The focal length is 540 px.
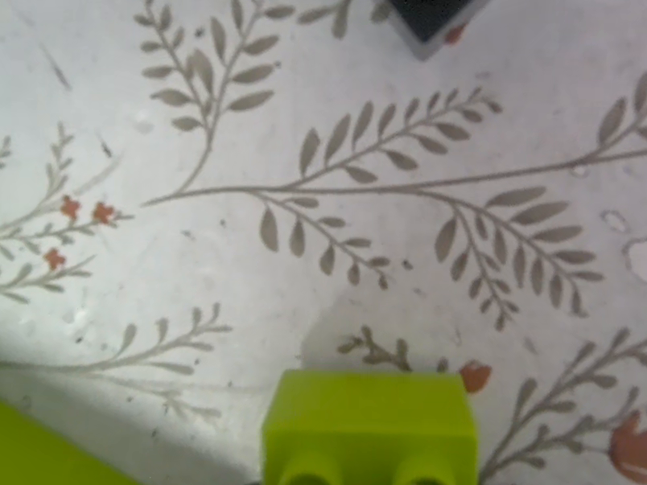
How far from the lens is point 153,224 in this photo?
10.5cm

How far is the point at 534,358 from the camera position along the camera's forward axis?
3.84 inches

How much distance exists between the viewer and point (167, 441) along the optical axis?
112 millimetres

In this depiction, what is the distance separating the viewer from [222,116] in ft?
0.327

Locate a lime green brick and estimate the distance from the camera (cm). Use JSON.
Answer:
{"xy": [368, 433], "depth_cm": 8.0}

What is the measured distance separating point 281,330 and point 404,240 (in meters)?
0.029

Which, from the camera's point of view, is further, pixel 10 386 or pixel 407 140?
pixel 10 386

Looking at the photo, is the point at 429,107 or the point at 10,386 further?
the point at 10,386

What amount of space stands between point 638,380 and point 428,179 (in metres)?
0.051

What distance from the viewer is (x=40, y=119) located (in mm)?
105

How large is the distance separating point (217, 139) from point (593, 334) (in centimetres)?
7.6

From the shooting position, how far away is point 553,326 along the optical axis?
9.6 cm

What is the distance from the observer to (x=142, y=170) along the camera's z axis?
0.104 meters

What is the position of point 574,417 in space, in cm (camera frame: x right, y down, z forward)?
(4.7, 3.0, 9.8)

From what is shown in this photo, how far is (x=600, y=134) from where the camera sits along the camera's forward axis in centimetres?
9.0

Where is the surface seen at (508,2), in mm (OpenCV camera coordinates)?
(32, -39, 89)
